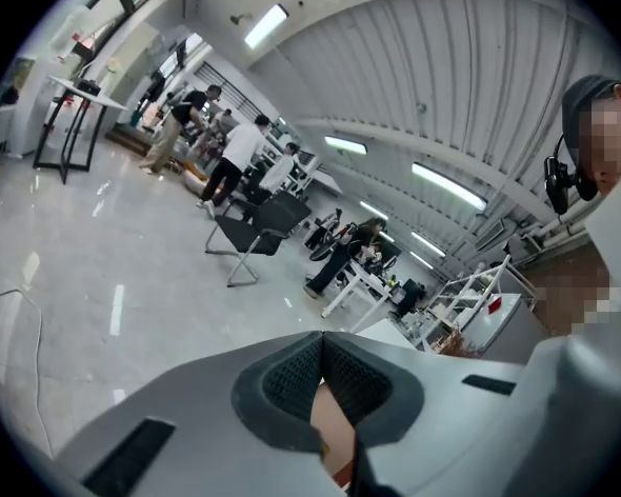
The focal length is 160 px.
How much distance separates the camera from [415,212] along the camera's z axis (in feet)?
12.566

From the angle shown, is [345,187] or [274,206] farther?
[345,187]

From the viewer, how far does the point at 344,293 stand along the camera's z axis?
1.884 meters

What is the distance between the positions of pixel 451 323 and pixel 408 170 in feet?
9.323

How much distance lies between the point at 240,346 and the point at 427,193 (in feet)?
13.198

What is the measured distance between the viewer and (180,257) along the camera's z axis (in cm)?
117.6

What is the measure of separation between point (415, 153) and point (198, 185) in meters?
3.737

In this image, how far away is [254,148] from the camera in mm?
2070

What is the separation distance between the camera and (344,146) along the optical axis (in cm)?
297.0

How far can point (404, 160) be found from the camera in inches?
100.63

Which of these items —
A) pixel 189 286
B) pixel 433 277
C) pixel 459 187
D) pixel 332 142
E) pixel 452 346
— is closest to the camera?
pixel 452 346

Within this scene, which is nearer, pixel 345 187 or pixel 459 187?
pixel 459 187

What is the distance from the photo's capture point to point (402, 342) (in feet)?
2.125

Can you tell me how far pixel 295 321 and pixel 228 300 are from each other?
27.16 inches

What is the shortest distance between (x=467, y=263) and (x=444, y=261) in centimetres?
80.8

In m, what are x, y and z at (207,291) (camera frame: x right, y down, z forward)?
(-0.810, 0.329, 1.122)

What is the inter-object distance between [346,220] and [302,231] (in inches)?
61.56

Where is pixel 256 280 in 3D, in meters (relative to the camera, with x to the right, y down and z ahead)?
(-0.584, 0.342, 1.655)

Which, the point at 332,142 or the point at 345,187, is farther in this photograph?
the point at 345,187

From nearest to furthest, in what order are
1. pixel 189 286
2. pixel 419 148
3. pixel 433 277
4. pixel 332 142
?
1. pixel 189 286
2. pixel 419 148
3. pixel 332 142
4. pixel 433 277

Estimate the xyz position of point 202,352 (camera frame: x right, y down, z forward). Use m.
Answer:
(-0.617, 0.577, 0.711)

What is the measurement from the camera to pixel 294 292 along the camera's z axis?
6.785 ft

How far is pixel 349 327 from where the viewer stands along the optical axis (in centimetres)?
217.0
